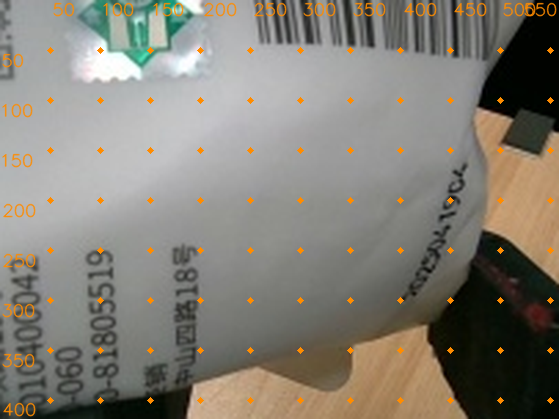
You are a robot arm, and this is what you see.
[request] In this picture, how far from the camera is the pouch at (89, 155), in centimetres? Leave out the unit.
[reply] 4.9
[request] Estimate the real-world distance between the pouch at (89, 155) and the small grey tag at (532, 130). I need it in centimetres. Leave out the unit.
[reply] 32.9
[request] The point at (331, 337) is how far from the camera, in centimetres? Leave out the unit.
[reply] 6.9
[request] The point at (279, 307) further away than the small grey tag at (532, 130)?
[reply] no
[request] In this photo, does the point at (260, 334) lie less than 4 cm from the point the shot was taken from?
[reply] no
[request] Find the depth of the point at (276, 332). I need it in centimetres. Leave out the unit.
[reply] 6.2
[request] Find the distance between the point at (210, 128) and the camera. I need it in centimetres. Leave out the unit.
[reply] 5.2
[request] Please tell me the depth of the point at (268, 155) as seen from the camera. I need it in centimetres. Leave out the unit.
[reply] 5.4
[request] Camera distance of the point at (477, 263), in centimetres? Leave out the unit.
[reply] 8.2
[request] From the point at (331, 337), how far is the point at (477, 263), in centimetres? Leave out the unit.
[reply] 2.6
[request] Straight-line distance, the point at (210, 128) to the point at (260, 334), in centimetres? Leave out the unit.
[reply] 2.2
